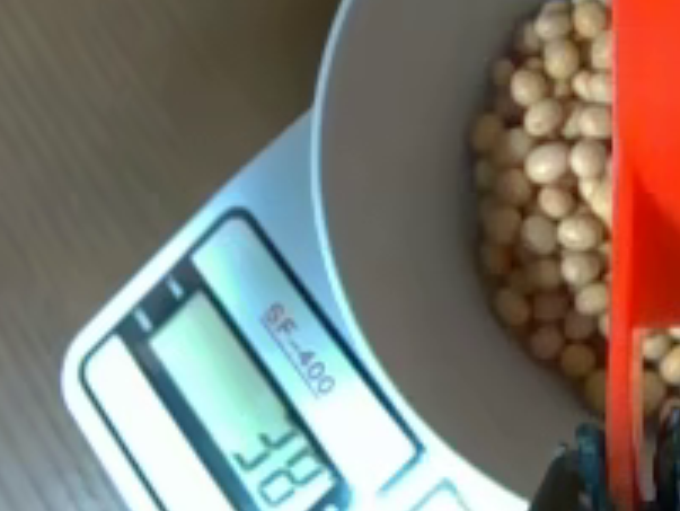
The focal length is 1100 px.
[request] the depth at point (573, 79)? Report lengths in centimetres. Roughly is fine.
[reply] about 19 centimetres
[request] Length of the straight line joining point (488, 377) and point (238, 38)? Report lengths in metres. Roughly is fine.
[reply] about 0.13 metres
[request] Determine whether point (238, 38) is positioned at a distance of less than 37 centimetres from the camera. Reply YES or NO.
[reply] YES
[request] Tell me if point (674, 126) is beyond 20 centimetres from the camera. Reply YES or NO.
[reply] NO
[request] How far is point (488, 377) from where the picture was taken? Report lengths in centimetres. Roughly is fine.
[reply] about 18 centimetres
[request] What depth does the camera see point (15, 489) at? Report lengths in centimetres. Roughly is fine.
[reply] about 29 centimetres
